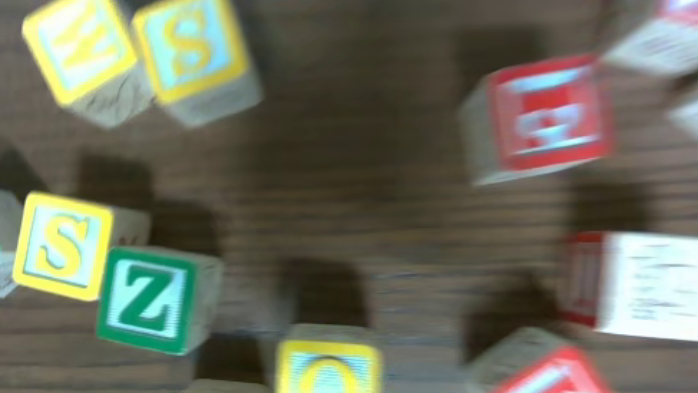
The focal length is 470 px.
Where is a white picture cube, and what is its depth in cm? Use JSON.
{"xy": [644, 278], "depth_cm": 13.3}
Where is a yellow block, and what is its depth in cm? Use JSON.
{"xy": [328, 370], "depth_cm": 14.1}
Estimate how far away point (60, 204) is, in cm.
14.7
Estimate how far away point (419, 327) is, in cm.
16.9
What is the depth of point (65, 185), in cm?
17.9
